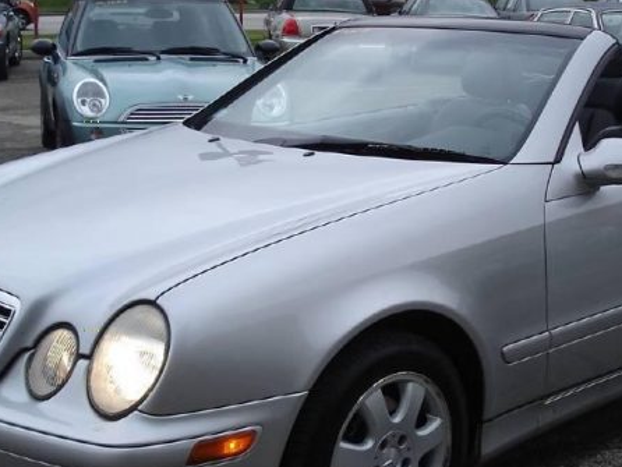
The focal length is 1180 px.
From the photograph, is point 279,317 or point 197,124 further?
point 197,124

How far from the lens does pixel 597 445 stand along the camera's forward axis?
13.0 feet

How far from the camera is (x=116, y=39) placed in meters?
9.33

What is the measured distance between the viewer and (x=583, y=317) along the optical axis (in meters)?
3.46

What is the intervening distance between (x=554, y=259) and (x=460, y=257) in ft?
1.27

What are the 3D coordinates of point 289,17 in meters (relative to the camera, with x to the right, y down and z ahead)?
(-0.30, -3.05, 16.68)

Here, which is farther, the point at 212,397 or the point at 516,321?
the point at 516,321

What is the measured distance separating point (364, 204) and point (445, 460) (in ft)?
2.38

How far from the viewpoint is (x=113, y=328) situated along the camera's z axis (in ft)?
8.77

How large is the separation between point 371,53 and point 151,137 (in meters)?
0.84

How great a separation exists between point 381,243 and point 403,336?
0.80ft

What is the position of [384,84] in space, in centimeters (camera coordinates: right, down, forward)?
(25, -51, 401)

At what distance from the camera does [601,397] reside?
143 inches

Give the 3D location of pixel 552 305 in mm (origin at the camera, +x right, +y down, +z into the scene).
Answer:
(697, 209, 3357)

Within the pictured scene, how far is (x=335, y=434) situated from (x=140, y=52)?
680cm

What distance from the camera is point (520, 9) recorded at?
20.0m

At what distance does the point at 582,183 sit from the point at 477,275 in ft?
1.82

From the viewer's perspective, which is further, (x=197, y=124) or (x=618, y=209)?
(x=197, y=124)

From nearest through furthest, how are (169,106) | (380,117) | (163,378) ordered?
1. (163,378)
2. (380,117)
3. (169,106)

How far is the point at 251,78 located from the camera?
456 centimetres

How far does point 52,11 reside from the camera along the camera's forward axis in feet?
152

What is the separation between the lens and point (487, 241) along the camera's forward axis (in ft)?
10.5

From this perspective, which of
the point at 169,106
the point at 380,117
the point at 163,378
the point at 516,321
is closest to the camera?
the point at 163,378
